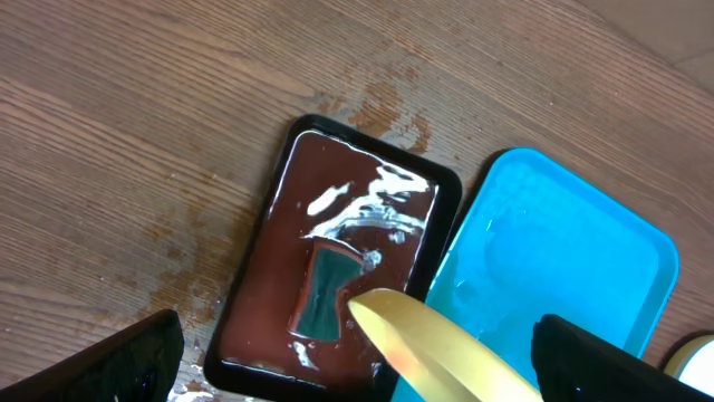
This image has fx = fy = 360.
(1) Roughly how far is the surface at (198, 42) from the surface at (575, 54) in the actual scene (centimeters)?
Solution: around 43.5 cm
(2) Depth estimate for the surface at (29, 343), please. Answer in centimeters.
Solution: around 33.0 cm
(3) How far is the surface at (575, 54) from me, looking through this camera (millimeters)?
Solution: around 443 mm
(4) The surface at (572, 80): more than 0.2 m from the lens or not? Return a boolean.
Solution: true
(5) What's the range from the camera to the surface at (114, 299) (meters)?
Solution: around 0.343 m
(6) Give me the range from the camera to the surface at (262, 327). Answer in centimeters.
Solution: around 37.1 cm
